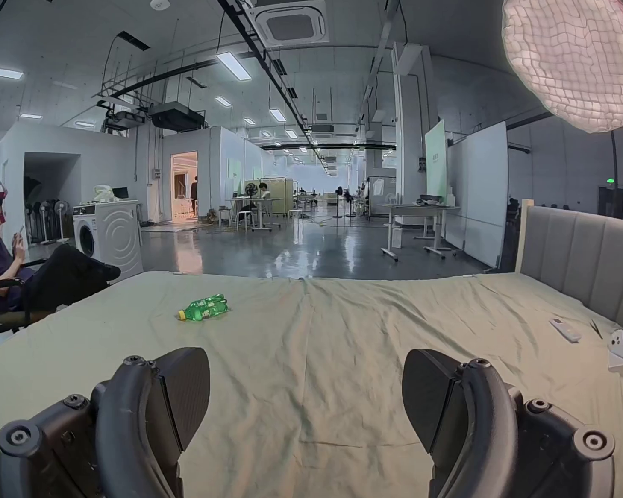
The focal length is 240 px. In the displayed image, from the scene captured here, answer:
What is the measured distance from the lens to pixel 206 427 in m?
0.306

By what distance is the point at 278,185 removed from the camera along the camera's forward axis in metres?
6.660

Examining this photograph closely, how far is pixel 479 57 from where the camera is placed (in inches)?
160.61

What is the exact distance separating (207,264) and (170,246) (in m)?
1.598

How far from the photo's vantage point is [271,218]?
6624 millimetres

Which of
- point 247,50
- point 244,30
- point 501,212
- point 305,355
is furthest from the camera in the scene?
point 247,50

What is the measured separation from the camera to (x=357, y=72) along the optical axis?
18.688 ft

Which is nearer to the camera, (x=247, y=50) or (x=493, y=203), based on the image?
(x=493, y=203)

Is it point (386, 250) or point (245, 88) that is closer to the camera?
point (386, 250)

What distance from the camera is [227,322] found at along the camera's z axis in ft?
2.195

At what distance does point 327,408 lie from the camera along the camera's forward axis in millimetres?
374

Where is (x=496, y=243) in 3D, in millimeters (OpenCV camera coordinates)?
(2228, -50, 2388)

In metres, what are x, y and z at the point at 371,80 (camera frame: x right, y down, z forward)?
(1.684, -4.641, 5.529)

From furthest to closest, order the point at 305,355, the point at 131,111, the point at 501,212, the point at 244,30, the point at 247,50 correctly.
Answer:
the point at 131,111
the point at 247,50
the point at 244,30
the point at 501,212
the point at 305,355

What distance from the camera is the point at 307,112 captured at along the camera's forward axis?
7.234m

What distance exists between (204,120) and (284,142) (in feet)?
8.750

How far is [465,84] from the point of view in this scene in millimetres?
5206

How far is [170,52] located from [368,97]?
5580mm

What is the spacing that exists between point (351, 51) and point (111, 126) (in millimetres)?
7097

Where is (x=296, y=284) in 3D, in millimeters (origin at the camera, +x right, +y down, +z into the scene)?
(-62, 144, 988)

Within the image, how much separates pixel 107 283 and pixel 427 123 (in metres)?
6.617

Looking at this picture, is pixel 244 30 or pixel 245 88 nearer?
pixel 244 30

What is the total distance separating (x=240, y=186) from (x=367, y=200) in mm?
3864
